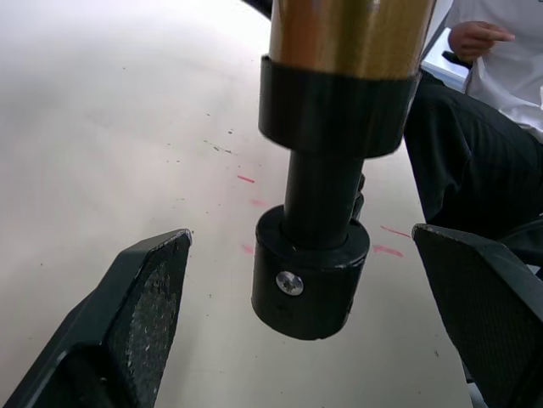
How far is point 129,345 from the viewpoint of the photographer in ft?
0.20

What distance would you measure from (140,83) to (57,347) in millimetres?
223

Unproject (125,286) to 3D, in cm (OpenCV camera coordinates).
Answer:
(-2.8, 1.6, 6.4)

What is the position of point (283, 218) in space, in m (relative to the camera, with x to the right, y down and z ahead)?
(0.003, 0.003, 0.078)

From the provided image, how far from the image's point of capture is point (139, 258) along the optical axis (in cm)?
7.1

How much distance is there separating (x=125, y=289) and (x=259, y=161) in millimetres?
162

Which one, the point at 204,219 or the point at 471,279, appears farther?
the point at 204,219

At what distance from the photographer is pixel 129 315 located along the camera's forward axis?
0.06 m

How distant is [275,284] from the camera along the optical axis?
0.241 feet

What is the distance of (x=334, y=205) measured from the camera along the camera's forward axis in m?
0.07

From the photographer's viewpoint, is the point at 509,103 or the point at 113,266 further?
the point at 509,103

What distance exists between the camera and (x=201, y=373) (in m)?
0.12

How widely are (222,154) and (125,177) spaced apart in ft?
0.20

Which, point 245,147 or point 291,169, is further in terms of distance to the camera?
point 245,147

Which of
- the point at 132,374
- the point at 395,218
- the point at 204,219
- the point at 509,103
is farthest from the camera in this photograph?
the point at 509,103

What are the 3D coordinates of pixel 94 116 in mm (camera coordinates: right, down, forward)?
(-109, -54, 202)

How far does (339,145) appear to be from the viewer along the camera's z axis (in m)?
0.06

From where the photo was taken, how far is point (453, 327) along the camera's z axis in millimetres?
82

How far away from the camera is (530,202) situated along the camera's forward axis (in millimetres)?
650

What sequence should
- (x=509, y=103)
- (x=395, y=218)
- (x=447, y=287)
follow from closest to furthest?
(x=447, y=287), (x=395, y=218), (x=509, y=103)

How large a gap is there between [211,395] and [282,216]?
0.241 ft

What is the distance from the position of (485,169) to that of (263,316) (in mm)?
709

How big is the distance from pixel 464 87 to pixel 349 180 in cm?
101.2
